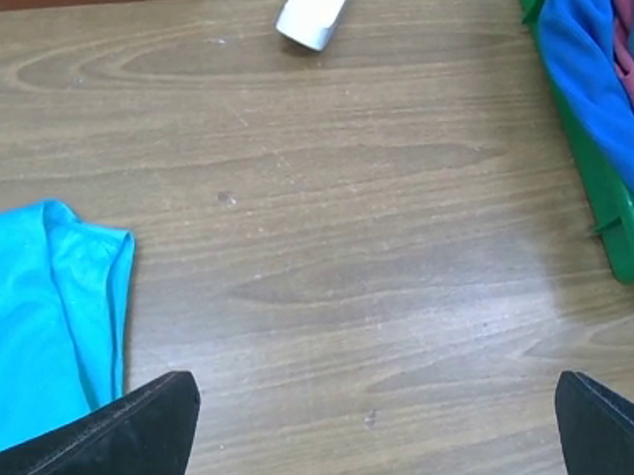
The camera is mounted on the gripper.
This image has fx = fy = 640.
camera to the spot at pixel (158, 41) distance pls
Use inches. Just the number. 16.3
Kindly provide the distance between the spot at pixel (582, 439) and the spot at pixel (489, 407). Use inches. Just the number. 9.9
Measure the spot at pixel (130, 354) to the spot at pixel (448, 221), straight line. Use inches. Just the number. 7.8
